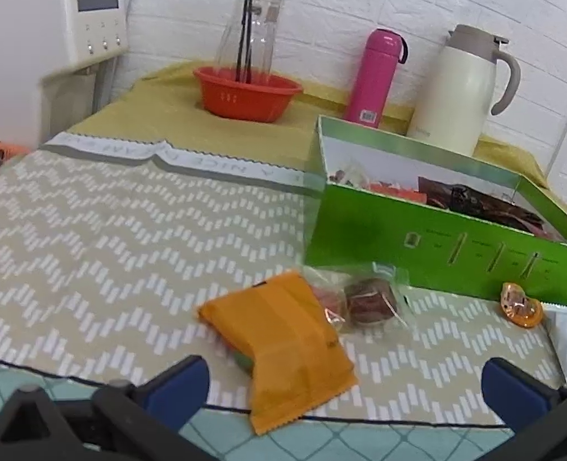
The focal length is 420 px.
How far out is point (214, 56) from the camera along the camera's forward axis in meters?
0.753

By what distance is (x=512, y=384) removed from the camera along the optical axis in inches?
3.98

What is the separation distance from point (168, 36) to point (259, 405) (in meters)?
0.743

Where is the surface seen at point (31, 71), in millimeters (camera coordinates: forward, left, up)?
(527, 395, 245)

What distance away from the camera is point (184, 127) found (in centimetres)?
55.7

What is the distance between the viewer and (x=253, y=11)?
60.0 cm

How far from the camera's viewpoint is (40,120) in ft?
1.889

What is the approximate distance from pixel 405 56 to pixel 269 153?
379 millimetres

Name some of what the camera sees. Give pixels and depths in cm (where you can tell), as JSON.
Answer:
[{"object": "white appliance", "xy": [16, 31]}, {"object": "orange packet", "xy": [283, 340], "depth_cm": 20.3}, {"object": "red bowl", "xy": [247, 95], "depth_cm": 61.2}, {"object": "pink bottle", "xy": [374, 76], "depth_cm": 69.2}, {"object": "small orange jelly pack", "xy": [522, 307], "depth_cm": 30.0}, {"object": "cream jug", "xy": [469, 90], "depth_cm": 65.3}]

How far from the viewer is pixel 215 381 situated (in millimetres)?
206

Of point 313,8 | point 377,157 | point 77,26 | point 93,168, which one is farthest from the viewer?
point 313,8

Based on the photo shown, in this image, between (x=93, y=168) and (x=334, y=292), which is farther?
(x=93, y=168)

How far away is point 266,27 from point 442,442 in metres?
0.632

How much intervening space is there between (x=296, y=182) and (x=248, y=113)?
22.5 cm

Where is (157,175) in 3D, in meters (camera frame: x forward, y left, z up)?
(0.404, 0.127, 0.055)

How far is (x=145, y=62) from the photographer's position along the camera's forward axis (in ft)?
2.479

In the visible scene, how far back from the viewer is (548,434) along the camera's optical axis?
2.39 inches

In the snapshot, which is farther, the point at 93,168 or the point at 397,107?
the point at 397,107
